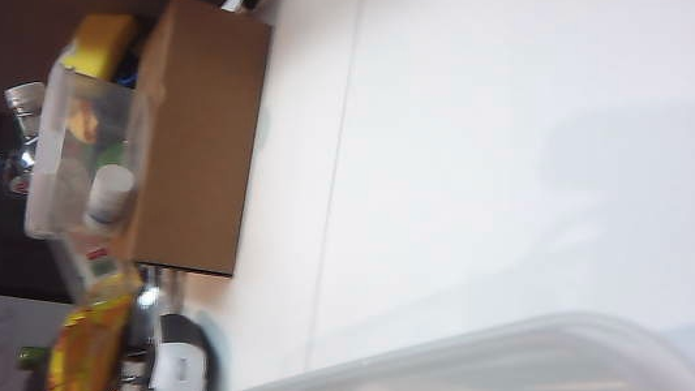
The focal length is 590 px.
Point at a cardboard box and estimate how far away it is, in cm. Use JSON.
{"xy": [205, 55], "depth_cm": 53.2}
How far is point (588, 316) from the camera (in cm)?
20.0
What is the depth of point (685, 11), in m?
0.19
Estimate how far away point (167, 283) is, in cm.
73.9
